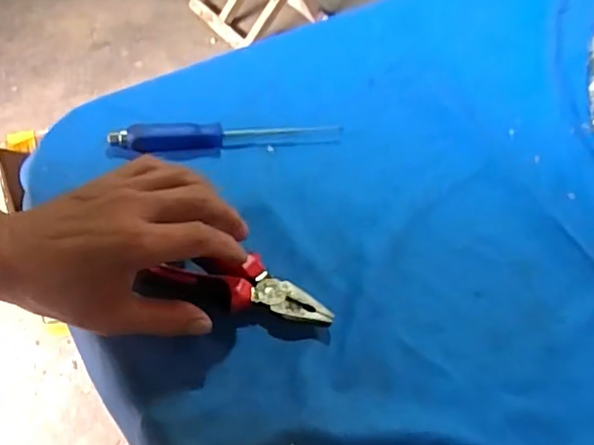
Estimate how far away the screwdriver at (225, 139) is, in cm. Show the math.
Opposite edges: (106, 138), (334, 138)
Actual size parallel to the image plane ≈ 18.7 cm
Size in the image = 334 - 106 = 228 px
Focal length ≈ 610 px
Distance = focal length · actual size / size in the image = 610 · 18.7 / 228 = 50.0 cm
